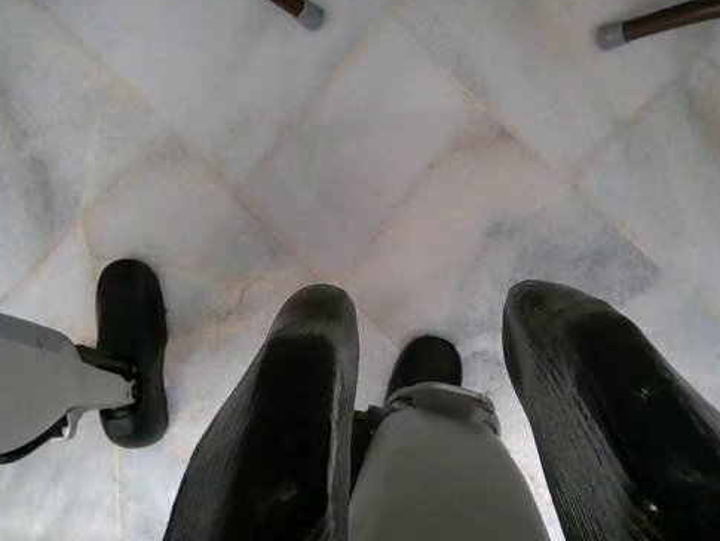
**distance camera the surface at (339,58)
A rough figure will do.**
26 inches

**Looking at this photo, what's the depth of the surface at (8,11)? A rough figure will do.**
27 inches

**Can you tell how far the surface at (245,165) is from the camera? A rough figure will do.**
26 inches

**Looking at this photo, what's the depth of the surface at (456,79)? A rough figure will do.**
26 inches

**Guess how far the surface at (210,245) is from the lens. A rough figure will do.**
26 inches

